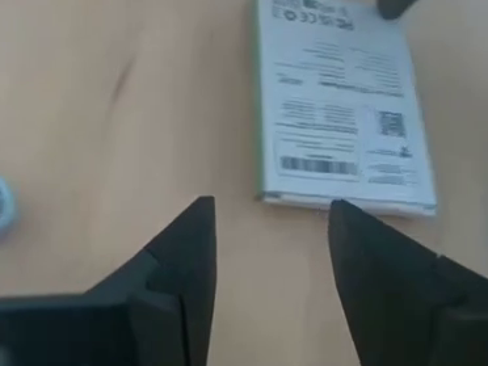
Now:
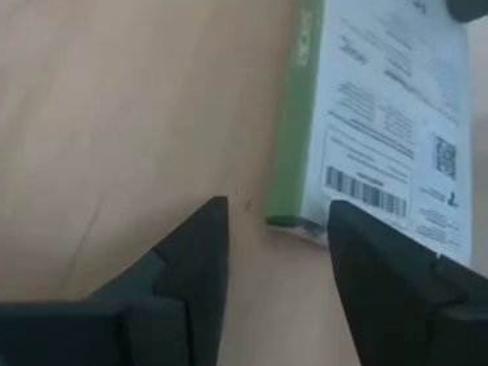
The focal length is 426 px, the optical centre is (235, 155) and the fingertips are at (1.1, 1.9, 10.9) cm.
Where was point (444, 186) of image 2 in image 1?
[393, 145]
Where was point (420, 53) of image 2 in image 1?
[352, 58]
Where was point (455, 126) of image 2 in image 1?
[400, 98]
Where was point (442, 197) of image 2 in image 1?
[392, 152]
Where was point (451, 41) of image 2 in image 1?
[386, 37]
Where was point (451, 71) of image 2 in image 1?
[389, 59]
